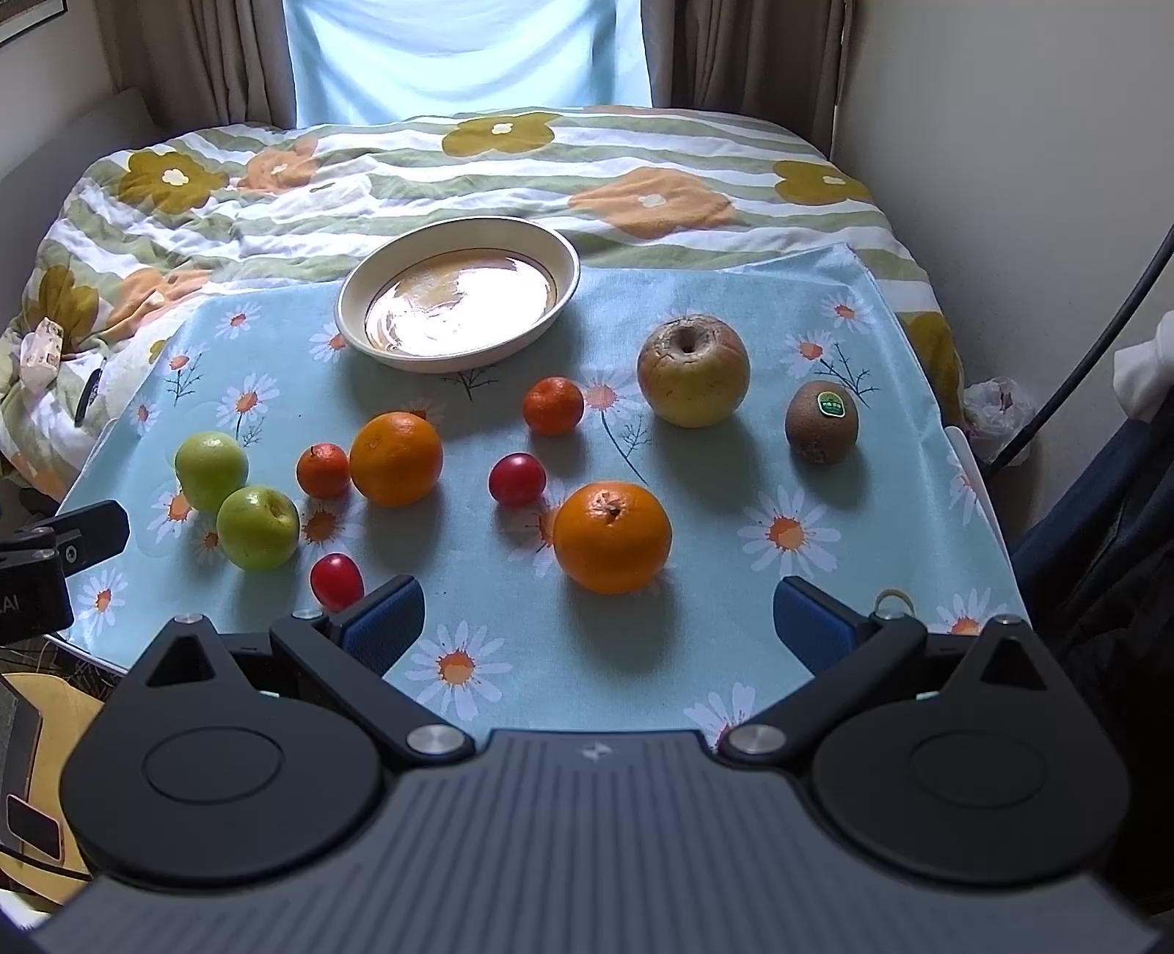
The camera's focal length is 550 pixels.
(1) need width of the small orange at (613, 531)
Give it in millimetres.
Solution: Roughly 60 mm.
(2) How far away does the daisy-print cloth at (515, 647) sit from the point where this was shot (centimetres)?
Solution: Roughly 27.6 cm from the viewpoint.
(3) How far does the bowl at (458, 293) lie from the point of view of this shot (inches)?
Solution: Approximately 17.7 in.
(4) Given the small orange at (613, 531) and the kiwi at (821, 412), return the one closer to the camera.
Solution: Should be the small orange.
